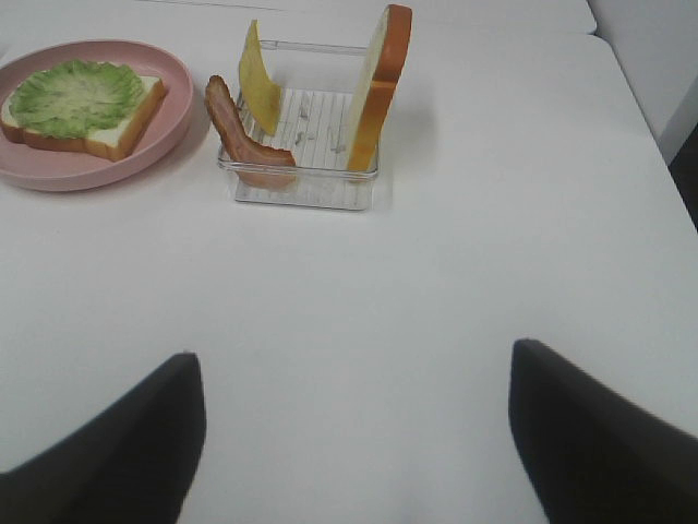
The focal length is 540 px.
farther item, pixel (101, 217) vs pixel (516, 153) = pixel (516, 153)
farther item, pixel (413, 21) vs pixel (100, 438) = pixel (413, 21)
farther item, pixel (582, 120) vs pixel (98, 201) = pixel (582, 120)
est. distance pixel (413, 21) to pixel (98, 201) = 434 mm
3D distance between pixel (582, 120) and pixel (452, 149) = 149 mm
estimated 3D distance, pixel (100, 438) to pixel (516, 153) = 506 mm
pixel (452, 149) range from camera = 535 mm
